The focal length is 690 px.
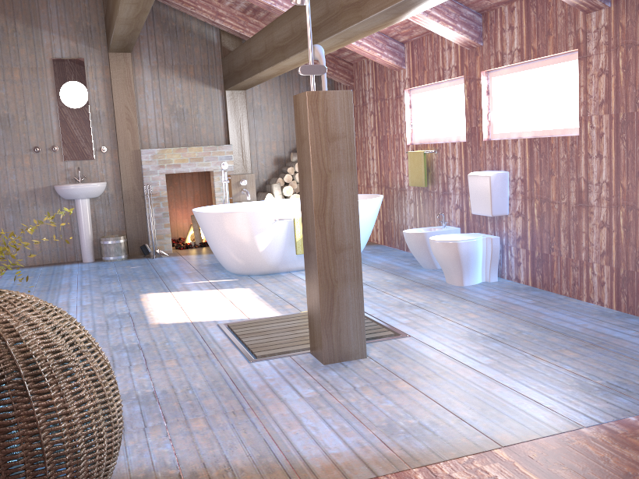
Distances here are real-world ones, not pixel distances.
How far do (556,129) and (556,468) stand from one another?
10.5 ft

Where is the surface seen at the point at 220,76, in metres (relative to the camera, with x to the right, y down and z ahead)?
(-1.25, -2.07, 8.85)

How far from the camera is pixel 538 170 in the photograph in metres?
5.18

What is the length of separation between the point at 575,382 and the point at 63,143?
6863mm

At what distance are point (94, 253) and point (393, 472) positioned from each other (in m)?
6.84

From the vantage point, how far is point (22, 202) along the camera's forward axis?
827 centimetres

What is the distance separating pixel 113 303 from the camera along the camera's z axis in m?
5.84

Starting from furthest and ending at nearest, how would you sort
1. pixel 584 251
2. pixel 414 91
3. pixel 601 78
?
1. pixel 414 91
2. pixel 584 251
3. pixel 601 78

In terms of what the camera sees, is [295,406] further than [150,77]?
No

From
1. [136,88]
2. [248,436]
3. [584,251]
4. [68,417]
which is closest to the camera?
[68,417]

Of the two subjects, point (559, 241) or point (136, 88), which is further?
point (136, 88)

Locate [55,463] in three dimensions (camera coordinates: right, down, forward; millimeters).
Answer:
(-795, 675, 2111)

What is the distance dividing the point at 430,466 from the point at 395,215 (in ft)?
17.9

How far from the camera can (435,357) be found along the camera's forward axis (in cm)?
379

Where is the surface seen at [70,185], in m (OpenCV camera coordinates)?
(-2.84, -0.61, 7.99)

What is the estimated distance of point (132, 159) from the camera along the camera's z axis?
8.53 m

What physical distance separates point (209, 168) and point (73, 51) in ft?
6.80

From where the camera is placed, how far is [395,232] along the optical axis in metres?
7.88

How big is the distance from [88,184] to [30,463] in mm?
6387

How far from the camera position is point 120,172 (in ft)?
27.9

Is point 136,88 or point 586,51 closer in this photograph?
point 586,51

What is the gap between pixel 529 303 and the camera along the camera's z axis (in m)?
4.88

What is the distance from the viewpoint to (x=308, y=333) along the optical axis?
4431mm
